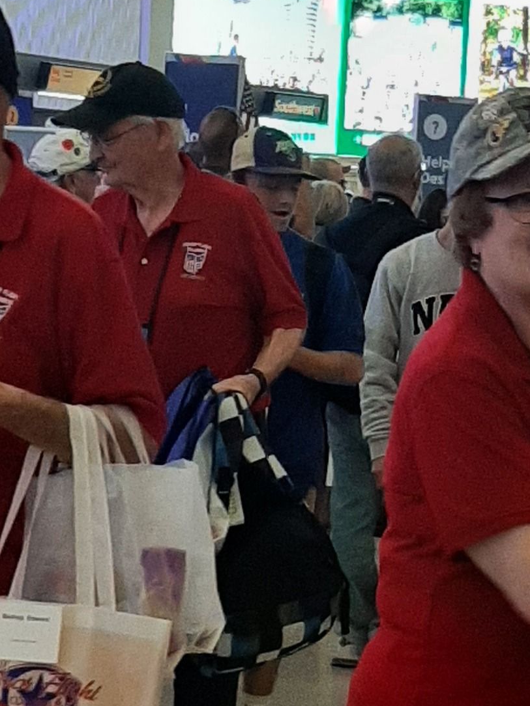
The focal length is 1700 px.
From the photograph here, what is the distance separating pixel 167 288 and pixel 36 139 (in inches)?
200

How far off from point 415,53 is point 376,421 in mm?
15417

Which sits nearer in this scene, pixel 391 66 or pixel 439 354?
pixel 439 354

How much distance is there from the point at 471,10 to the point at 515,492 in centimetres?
1879

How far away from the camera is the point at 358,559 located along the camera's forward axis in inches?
227

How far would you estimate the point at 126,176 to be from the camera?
13.0 feet

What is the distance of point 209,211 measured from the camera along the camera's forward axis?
13.0ft

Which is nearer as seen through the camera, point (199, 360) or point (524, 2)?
point (199, 360)

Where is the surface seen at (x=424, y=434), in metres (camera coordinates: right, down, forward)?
(0.17, 0.09, 1.80)

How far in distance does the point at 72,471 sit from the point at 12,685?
0.98ft

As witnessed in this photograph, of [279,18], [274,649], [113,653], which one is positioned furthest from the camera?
[279,18]

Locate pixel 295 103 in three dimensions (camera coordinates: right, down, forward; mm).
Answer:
(173, -1406, 9624)

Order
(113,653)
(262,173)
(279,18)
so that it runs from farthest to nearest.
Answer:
(279,18) > (262,173) > (113,653)

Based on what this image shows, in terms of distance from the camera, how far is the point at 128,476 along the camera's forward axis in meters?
2.40

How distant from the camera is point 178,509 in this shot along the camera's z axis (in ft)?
7.94

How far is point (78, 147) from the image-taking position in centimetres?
586

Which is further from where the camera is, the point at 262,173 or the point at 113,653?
the point at 262,173

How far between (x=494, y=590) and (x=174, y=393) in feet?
6.10

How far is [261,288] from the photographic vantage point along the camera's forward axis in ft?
13.1

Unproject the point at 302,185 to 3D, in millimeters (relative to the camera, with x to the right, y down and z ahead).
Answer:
(130, -584, 5957)

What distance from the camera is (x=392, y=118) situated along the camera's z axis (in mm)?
19957

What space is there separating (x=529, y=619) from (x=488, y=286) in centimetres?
39

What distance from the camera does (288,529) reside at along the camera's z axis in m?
3.48
